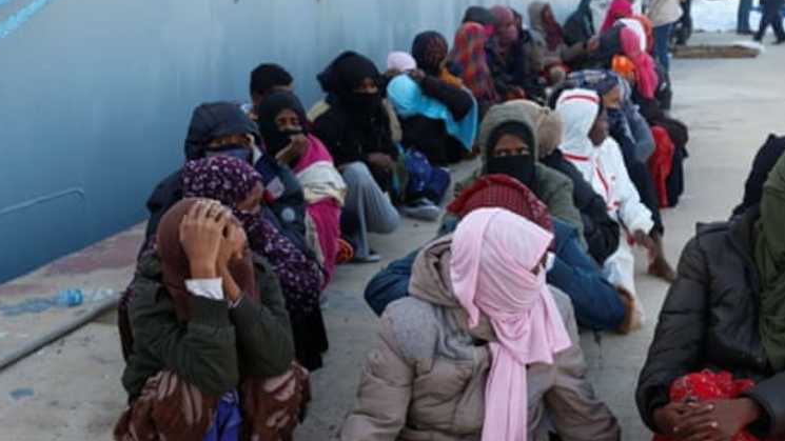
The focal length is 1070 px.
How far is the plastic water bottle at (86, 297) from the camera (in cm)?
448.0
